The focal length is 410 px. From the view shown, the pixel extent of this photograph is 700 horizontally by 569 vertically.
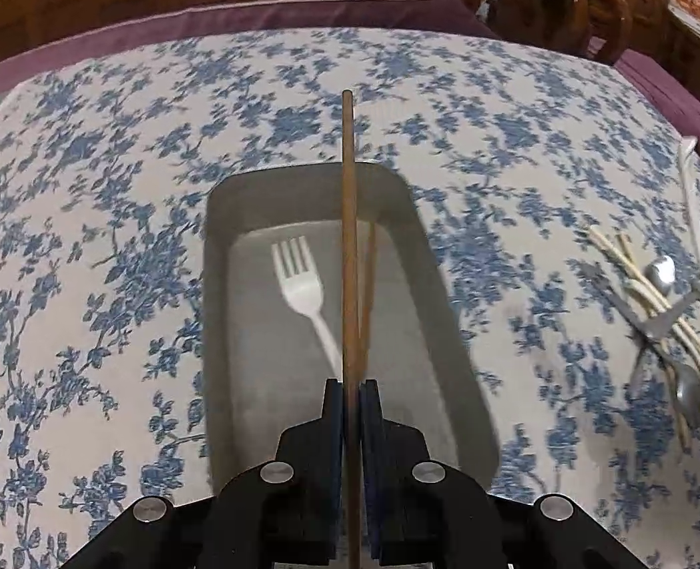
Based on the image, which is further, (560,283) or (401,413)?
(560,283)

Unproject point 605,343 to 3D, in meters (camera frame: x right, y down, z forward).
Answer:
(0.182, 0.042, 0.250)

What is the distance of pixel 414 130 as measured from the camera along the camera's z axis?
0.37m

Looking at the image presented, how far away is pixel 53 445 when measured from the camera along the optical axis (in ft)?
0.62

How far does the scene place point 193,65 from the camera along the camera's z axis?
1.464 feet

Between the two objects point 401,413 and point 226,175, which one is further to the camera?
point 226,175

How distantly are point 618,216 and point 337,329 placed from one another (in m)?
0.29

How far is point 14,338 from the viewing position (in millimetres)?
223

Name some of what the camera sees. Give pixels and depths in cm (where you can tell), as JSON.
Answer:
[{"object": "white fork", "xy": [303, 284], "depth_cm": 25.3}, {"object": "grey tray", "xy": [406, 211], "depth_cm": 25.3}, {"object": "brown chopstick", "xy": [347, 237]}]

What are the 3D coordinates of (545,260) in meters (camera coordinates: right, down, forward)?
(0.150, -0.019, 0.290)

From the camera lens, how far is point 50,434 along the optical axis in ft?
0.63

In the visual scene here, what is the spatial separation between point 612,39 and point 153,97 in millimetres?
858

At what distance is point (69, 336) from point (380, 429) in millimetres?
239

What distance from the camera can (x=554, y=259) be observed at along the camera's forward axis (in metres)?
0.29

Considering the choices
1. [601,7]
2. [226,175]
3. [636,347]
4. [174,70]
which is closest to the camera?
[636,347]

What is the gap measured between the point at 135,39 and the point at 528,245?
1.00 m

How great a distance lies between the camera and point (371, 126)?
37.2cm

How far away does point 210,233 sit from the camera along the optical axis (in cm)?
22.7
